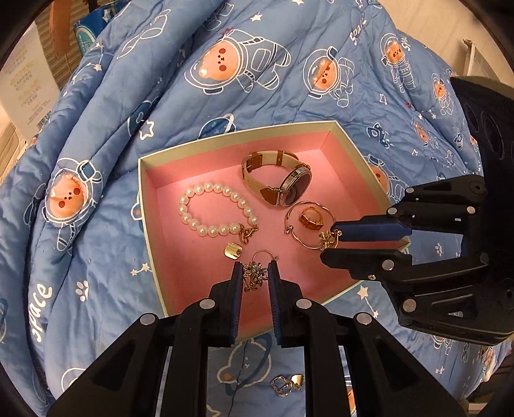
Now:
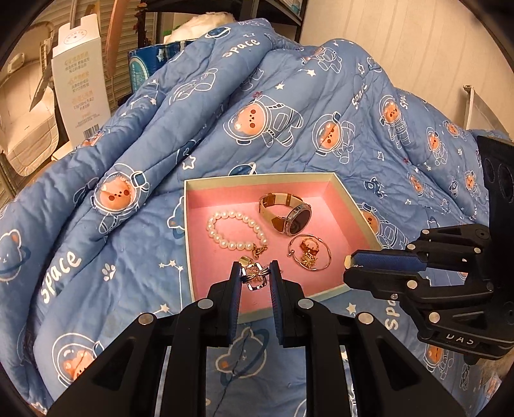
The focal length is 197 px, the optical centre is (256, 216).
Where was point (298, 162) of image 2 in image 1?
[287, 108]
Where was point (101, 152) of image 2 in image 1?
[42, 152]
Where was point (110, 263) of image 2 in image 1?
[82, 280]
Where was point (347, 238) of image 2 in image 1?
[355, 201]
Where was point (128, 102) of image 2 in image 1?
[71, 78]
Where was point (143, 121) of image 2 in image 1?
[87, 95]
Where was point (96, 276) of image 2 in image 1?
[72, 300]
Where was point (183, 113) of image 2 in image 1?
[127, 72]
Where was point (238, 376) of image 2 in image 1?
[243, 385]
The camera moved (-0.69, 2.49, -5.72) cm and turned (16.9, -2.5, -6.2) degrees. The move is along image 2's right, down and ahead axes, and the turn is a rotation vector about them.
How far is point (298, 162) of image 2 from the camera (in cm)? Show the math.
Same point in image 1: (287, 108)
Lens distortion: too large to triangulate
Estimated depth ≈ 30.8 cm
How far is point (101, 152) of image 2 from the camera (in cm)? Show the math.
Same point in image 1: (42, 152)
Lens distortion: too large to triangulate
Estimated depth ≈ 17.5 cm
